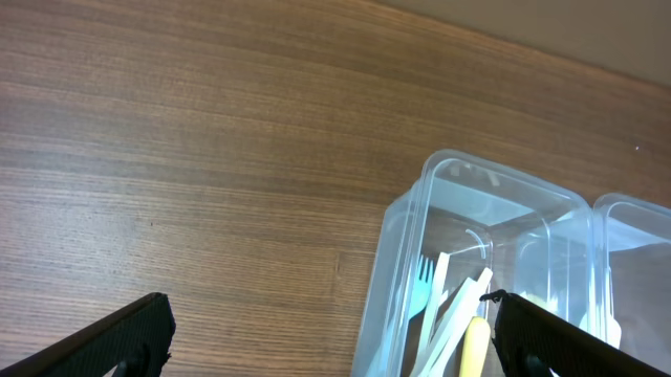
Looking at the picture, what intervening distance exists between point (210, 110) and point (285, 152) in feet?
0.253

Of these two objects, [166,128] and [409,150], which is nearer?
[166,128]

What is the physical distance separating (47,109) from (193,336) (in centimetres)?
21.9

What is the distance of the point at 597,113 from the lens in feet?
1.353

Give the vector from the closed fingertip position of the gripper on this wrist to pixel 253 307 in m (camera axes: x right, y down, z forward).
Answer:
(-0.065, 0.059, 0.173)

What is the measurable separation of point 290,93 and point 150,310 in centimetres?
27.1

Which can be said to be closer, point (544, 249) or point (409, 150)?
point (544, 249)

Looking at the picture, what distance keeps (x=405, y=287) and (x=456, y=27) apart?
33.2cm

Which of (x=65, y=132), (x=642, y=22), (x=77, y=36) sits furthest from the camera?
(x=642, y=22)

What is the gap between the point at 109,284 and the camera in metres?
0.250

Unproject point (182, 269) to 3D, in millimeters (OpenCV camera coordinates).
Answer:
(-120, 63, 264)

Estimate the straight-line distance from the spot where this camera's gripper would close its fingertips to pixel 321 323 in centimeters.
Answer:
19.6

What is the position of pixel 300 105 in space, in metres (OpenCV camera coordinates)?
(-0.035, -0.081, 0.326)

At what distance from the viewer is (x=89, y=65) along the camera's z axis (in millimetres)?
292

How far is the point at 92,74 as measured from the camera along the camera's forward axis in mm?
291

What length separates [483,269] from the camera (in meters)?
0.319

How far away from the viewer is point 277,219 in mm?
291

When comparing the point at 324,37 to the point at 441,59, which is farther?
the point at 441,59

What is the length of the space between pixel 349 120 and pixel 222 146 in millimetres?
121

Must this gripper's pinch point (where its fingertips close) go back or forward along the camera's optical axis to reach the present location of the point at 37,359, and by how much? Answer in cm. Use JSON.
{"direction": "back", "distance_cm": 3.5}

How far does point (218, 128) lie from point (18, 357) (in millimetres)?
213

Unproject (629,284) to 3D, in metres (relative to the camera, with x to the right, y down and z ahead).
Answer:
(0.302, 0.098, 0.346)

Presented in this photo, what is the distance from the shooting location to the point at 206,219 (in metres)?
0.279

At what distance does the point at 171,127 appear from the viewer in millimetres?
293

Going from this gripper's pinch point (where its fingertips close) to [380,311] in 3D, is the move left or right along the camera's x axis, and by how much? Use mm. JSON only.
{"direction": "right", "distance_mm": 37}

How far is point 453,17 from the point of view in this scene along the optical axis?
383mm

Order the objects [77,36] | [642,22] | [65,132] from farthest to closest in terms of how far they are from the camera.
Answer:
1. [642,22]
2. [77,36]
3. [65,132]
